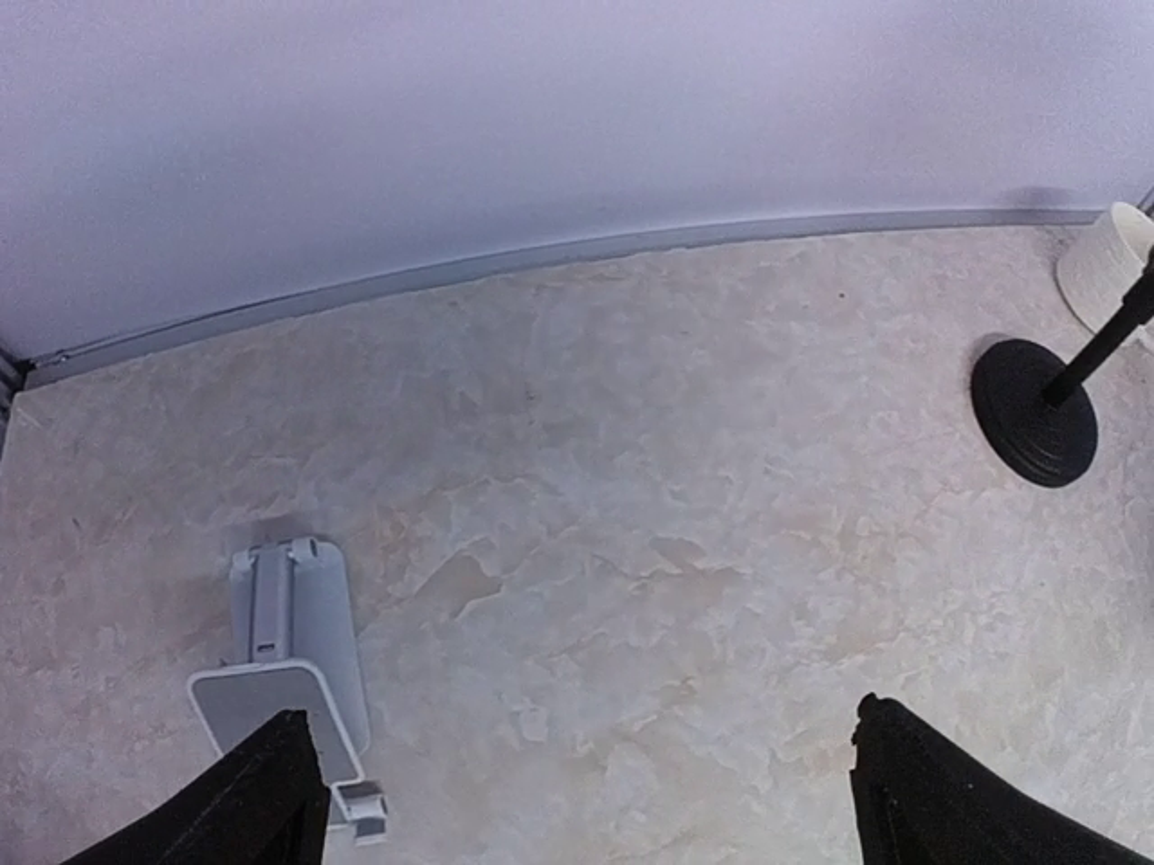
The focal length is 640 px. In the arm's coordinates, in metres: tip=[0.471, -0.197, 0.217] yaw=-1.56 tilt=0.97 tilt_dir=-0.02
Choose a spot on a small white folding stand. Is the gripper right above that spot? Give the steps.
Small white folding stand: pixel (258, 685)
Going straight down, the gripper lands at: (566, 756)
Offset right in the image ≈ -0.126 m
Offset up in the image ≈ 0.020 m
Image right, in the arm's axes = (cos(yaw), sin(yaw)) = (cos(-1.56), sin(-1.56)) = (0.011, -1.000)
Image up, in the arm's axes = (-sin(yaw), cos(yaw)) = (1.000, 0.011)
Move = offset right × image right + offset up × image up = -0.126 × (0.011, -1.000) + 0.020 × (1.000, 0.011) = (0.019, 0.126) m
Target = tip + move = (0.471, -0.197) + (0.019, 0.126) = (0.490, -0.071) m
Distance to move = √(0.019² + 0.126²) = 0.127 m
Lined up (within 0.02 m)? 0.127 ≥ 0.02, so no
